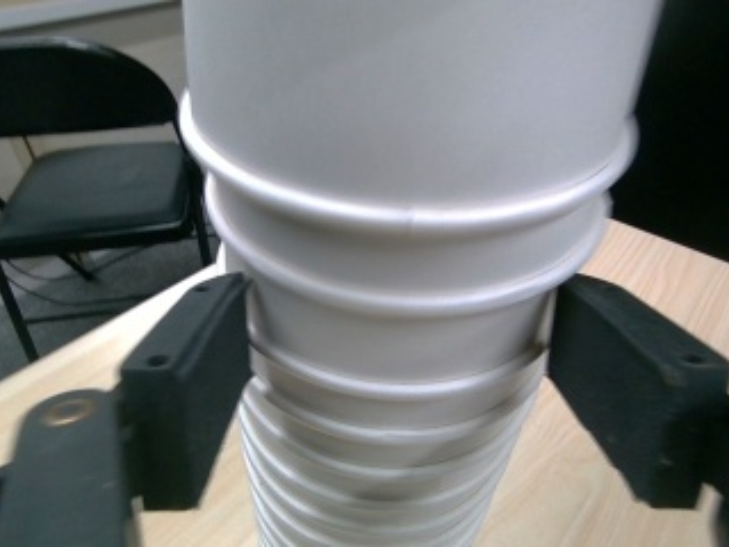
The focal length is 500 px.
Operator: Which of the two, the spot at (285, 454) or the spot at (149, 361), is further from the camera?
Robot: spot at (285, 454)
Operator: How far is it from the spot at (591, 304) over to the spot at (149, 361) in m? Number only.
Robot: 0.070
Operator: Which is farther out, the spot at (511, 470) or the spot at (283, 240)?
Robot: spot at (511, 470)
Operator: delta depth the spot at (545, 413) vs the spot at (591, 304) in m? Number only.
Robot: 0.276
Operator: What is the direct line distance between the spot at (283, 240) and the spot at (285, 454) in m? Number only.
Robot: 0.053
Operator: Depth of the spot at (495, 288) from the viewer in m? Number only.
Robot: 0.076
Operator: I want to know how far the spot at (495, 288) is from the spot at (511, 470). Answer in m. Number only.
Robot: 0.290
